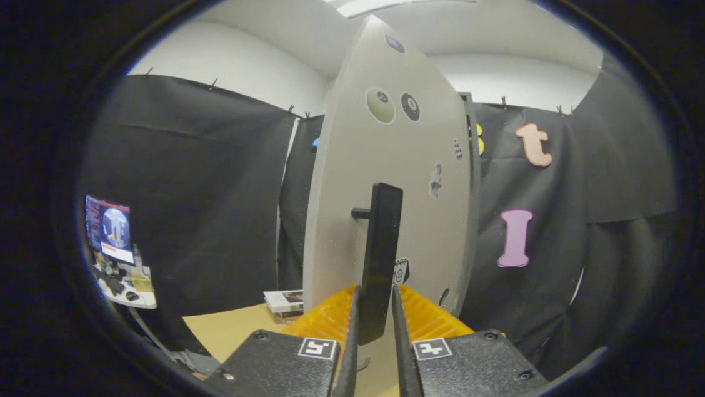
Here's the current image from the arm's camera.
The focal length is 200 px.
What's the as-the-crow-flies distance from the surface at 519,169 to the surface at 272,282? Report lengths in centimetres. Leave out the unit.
161.3
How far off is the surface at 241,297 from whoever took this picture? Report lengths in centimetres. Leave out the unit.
100.4
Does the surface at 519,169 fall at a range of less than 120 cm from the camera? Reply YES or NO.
YES
